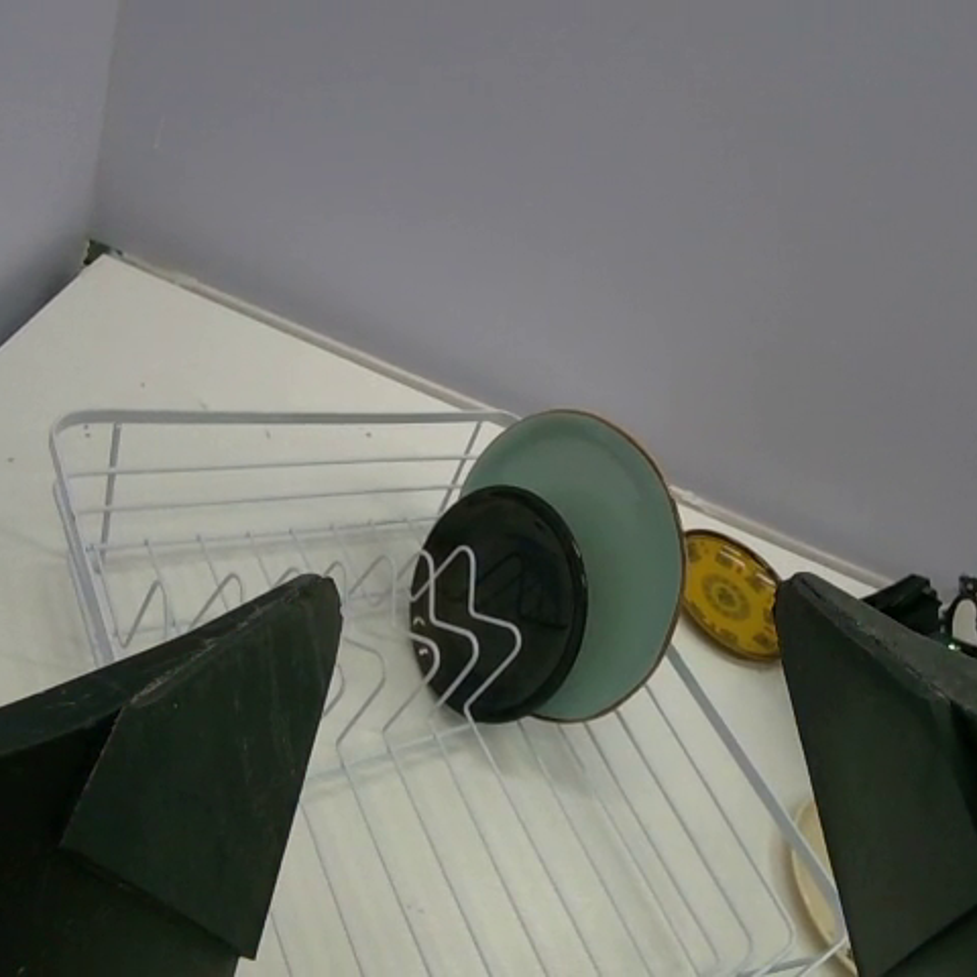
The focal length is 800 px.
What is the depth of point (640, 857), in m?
0.518
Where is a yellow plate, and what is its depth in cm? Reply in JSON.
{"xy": [729, 591], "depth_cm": 77.1}
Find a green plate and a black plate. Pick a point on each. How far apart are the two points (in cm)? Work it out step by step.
Green plate: pixel (566, 456), depth ≈ 50.0 cm
Black plate: pixel (530, 585), depth ≈ 48.2 cm
Difference in the image plane ≈ 8.1 cm
Depth difference = 50.0 − 48.2 = 1.8 cm
Straight-line distance = √(difference in the image plane² + depth difference²) = √(8.1² + 1.8²) = 8.3 cm
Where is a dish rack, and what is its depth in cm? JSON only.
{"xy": [603, 845], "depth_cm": 51.0}
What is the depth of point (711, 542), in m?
0.802
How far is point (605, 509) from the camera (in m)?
0.479
